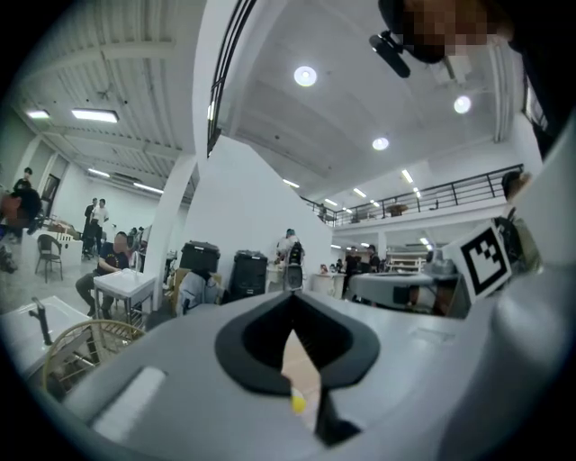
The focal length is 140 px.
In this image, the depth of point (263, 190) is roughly 3.19 meters.
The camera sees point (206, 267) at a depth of 1.76 meters.
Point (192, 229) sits 2.28 meters from the camera.
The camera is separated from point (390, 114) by 3.11 meters.
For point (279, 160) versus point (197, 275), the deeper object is point (279, 160).
